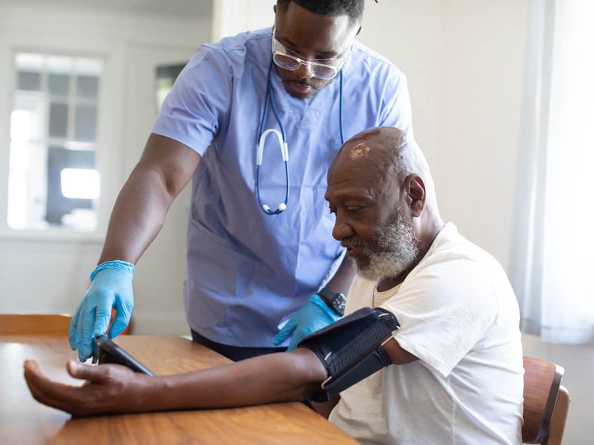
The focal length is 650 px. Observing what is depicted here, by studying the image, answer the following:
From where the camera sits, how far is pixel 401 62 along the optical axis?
3.09 meters

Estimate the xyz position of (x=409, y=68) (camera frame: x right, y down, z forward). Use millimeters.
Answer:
(541, -740, 3096)

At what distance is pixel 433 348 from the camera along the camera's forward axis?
39.9 inches

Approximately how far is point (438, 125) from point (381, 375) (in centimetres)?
214

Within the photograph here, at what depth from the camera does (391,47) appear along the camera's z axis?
121 inches

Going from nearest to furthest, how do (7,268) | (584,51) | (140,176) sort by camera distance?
1. (140,176)
2. (584,51)
3. (7,268)

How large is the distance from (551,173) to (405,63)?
1085mm

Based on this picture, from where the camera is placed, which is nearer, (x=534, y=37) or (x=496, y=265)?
(x=496, y=265)

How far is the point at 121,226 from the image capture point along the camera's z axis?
4.14ft

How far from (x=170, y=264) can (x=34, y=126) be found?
1672 mm

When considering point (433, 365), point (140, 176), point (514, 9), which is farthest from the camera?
point (514, 9)

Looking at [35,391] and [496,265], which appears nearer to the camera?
[35,391]

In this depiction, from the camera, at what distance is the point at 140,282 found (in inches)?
221

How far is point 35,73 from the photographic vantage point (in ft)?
18.2

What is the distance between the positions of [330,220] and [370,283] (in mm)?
210

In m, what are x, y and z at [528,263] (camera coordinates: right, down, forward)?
(0.84, 0.15, 2.35)

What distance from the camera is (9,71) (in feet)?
17.7

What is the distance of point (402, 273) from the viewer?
1306 millimetres

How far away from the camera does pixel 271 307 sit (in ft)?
5.00

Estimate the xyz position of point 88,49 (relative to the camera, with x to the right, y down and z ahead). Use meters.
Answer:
(-1.78, -1.48, 5.51)

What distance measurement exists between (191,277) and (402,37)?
1956mm

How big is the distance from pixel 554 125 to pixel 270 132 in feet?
4.06
